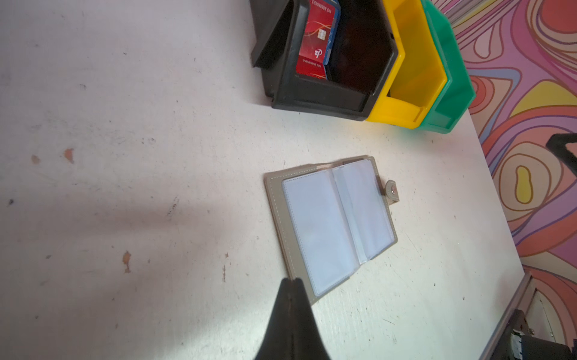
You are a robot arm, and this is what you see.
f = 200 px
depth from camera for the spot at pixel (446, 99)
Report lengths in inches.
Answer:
14.2in
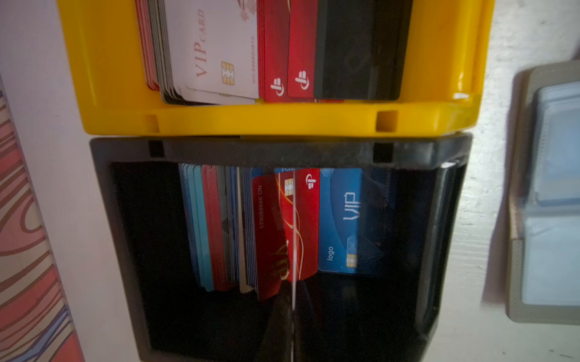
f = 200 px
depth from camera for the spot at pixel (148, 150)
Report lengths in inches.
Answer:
3.4in
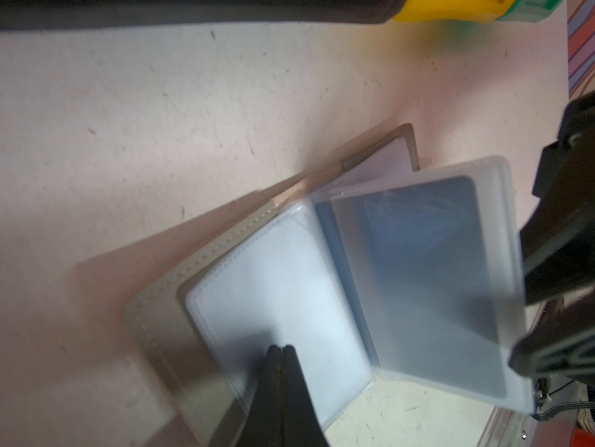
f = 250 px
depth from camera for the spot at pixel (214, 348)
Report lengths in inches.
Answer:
3.4in
